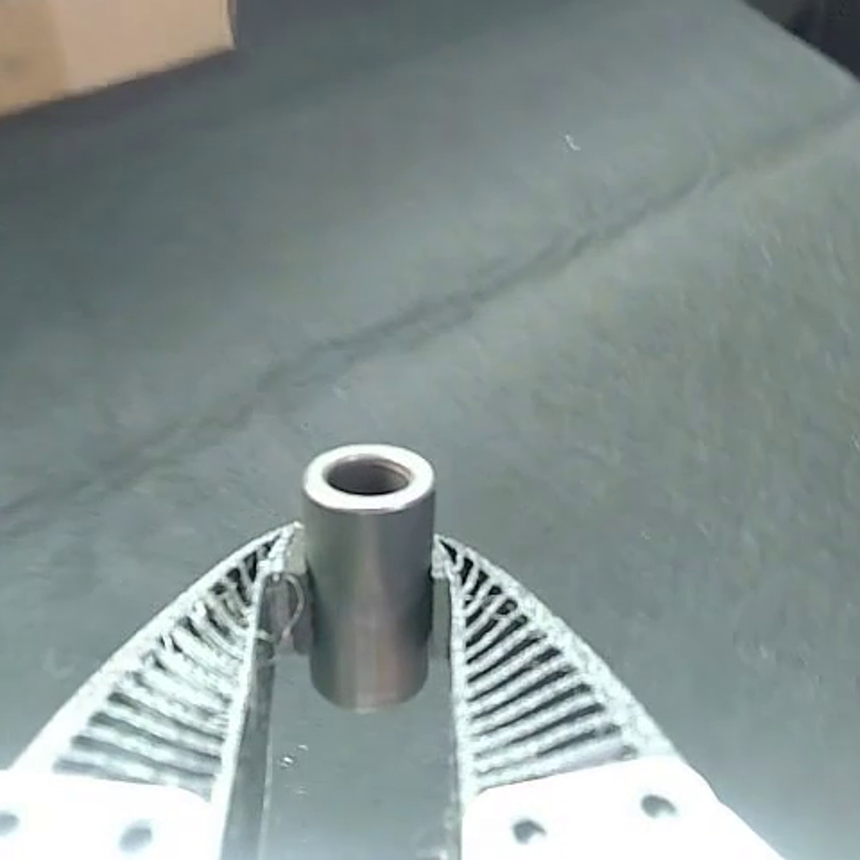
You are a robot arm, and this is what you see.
- true width of the grey sleeve: 1.8 cm
- true length of the grey sleeve: 4.1 cm
- the grey sleeve depth (from camera): 11.6 cm
